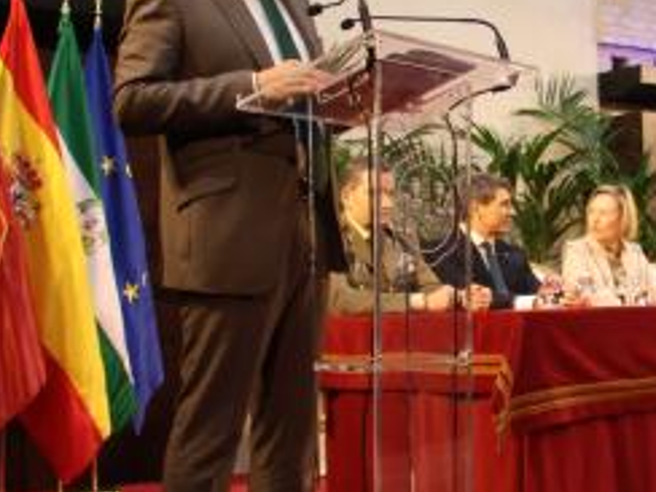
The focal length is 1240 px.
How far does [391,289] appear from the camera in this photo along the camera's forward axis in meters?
2.53

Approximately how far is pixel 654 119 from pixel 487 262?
383 centimetres

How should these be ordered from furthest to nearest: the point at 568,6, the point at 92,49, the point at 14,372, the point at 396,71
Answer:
the point at 568,6
the point at 92,49
the point at 14,372
the point at 396,71

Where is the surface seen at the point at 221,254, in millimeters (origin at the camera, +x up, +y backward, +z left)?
(-16, -2442, 202)

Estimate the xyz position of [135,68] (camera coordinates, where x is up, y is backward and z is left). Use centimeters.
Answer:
(35, -251, 38)

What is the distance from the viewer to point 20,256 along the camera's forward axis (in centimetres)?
479

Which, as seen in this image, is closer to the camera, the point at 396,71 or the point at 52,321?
the point at 396,71

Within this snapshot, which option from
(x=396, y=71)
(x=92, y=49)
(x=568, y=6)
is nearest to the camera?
(x=396, y=71)

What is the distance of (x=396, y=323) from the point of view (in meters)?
2.71

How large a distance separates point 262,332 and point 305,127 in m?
0.42

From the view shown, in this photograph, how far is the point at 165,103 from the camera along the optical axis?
242 cm

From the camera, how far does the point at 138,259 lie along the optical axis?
533 cm

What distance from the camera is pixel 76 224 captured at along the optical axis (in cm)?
508

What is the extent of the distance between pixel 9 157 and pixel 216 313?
9.30 feet

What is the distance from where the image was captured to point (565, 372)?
3432mm

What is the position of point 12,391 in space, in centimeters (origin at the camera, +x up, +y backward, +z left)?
(-53, -466, 113)

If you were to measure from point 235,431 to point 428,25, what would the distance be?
16.8ft

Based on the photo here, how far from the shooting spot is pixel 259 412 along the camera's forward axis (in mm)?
2619

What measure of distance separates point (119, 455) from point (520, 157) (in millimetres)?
2848

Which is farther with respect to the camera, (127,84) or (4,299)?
(4,299)

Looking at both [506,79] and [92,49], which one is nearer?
[506,79]

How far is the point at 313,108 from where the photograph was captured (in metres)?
2.41

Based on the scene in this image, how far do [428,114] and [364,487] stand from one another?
5.91ft
